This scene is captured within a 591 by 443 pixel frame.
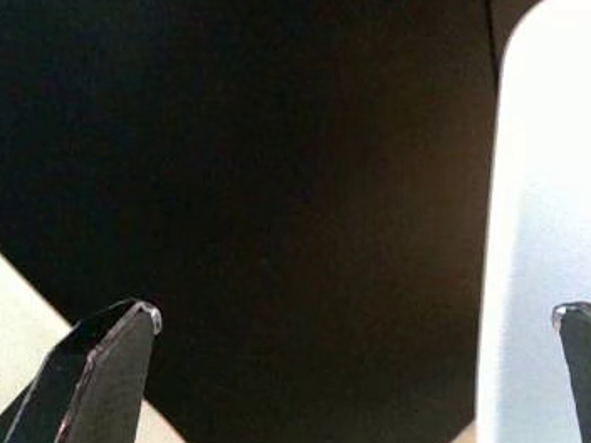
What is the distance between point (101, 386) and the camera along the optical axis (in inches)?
3.35

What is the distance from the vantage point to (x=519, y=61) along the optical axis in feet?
1.228

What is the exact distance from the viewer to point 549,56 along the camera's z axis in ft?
1.207

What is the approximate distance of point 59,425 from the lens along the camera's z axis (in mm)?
77

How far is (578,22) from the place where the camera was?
362mm

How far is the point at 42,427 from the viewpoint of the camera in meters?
0.077

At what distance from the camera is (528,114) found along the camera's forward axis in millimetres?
375
